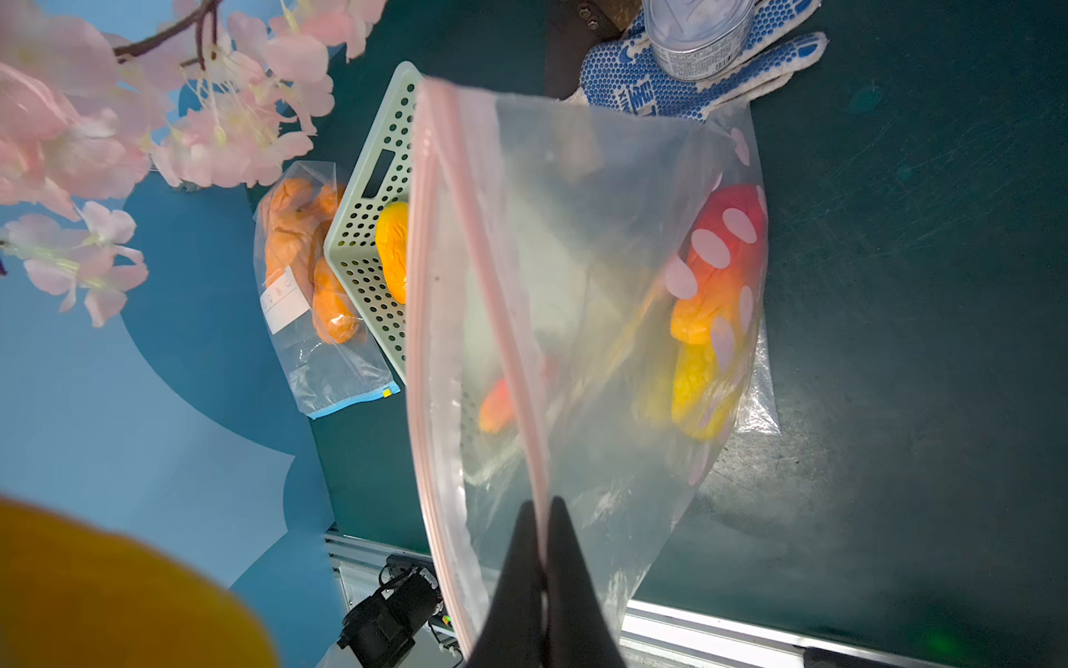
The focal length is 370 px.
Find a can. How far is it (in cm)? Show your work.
Pixel: (698, 31)
Edges: (650, 40), (745, 40)
Apparent size = 745 - 650 = 95 px
Actual size: about 6.6 cm
Depth = focal length * actual size / apparent size = 370 * 6.6 / 95 = 25.7 cm
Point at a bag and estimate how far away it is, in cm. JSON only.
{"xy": [331, 360], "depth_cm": 52.3}
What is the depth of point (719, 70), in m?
0.290
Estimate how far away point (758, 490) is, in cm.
33.6
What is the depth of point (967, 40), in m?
0.232
